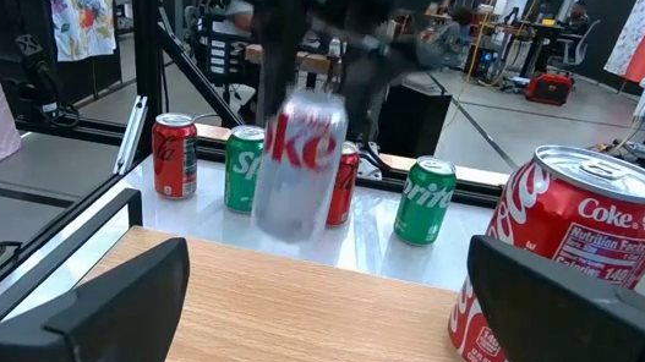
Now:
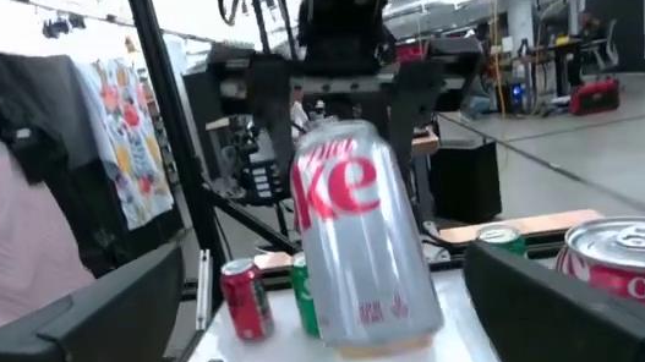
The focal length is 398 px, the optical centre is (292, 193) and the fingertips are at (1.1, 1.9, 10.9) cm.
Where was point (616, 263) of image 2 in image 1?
[576, 180]
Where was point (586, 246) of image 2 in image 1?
[552, 163]
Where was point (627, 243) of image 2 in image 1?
[589, 170]
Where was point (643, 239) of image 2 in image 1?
[604, 171]
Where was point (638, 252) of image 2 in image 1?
[597, 178]
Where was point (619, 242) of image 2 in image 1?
[583, 168]
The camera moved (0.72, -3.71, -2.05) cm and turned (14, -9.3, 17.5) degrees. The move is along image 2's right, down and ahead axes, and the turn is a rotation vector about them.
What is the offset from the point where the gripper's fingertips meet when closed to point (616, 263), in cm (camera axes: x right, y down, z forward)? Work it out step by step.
In image 1: (576, 180)
Lens distortion: small
With the camera's turn undone = (576, 180) rotated by (-14, 9.3, -17.5) degrees = (679, 174)
Shift in y = 174 - 263 = -89 px
Pixels from centre = 174 - 193 = -19 px
Depth = (focal length * move down - pixels from centre * move ahead) / shift = (398 * (-3.71) - (-19) * (-2.05)) / (-89) = (-1476.58 - 38.95) / (-89) = -1515.53 / (-89) = 17.0 cm
Right of the camera ≈ 14.0 cm
Down from the camera ≈ 3.0 cm
Offset = (right, down, depth) - fingertips = (14.0, 3.0, 17.0) - (1.1, 1.9, 10.9) = (12.9, 1.1, 6.1) cm
Would closing now pinch that exact spot? no
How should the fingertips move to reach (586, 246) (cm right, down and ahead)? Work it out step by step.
In image 1: (552, 163)
Lens distortion: small
With the camera's turn undone = (552, 163) rotated by (-14, 9.3, -17.5) degrees = (641, 165)
Shift in y = 165 - 246 = -81 px
Pixels from centre = 165 - 193 = -28 px
Depth = (focal length * move down - pixels from centre * move ahead) / shift = (398 * (-3.71) - (-28) * (-2.05)) / (-81) = (-1476.58 - 57.4) / (-81) = -1533.98 / (-81) = 18.9 cm
Right of the camera ≈ 14.1 cm
Down from the camera ≈ 2.5 cm
Offset = (right, down, depth) - fingertips = (14.1, 2.5, 18.9) - (1.1, 1.9, 10.9) = (13.0, 0.6, 8.0) cm
Would closing now pinch that exact spot? no
